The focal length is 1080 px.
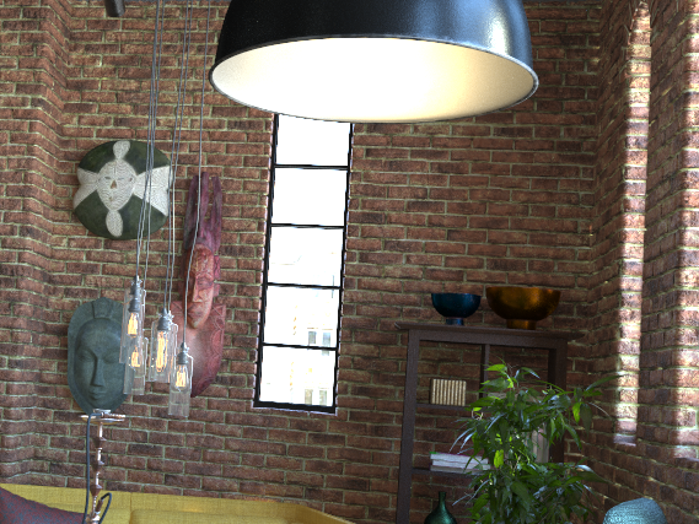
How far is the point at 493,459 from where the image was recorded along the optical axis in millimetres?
4212

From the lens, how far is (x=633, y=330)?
4.74m

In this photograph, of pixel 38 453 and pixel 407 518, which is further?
pixel 38 453

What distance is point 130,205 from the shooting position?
542 cm

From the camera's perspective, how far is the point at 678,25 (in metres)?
4.05

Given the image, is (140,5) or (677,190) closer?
(677,190)

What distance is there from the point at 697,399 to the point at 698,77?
107 cm

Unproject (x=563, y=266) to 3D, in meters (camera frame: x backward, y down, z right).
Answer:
(-5.45, 0.03, 1.00)

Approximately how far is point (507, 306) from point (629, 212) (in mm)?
668

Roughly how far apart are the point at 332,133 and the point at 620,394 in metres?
1.96

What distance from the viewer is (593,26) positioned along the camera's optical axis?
5.58 m

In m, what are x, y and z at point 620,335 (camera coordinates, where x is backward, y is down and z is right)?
(-4.74, 0.31, 1.09)

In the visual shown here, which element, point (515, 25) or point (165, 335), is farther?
point (165, 335)

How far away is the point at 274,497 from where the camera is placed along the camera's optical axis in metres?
5.37

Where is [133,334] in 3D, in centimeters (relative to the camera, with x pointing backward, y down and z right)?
(-379, 26, -76)

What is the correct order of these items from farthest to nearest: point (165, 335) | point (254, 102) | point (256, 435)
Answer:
point (256, 435) → point (165, 335) → point (254, 102)

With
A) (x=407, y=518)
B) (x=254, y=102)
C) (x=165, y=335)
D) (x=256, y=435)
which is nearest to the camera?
(x=254, y=102)

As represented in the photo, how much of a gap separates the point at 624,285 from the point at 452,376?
3.34 ft

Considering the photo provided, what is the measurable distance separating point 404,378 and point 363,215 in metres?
0.83

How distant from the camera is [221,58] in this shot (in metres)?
1.69

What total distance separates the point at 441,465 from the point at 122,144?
2.23 meters

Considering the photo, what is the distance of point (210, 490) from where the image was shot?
212 inches

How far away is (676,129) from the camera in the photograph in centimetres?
397
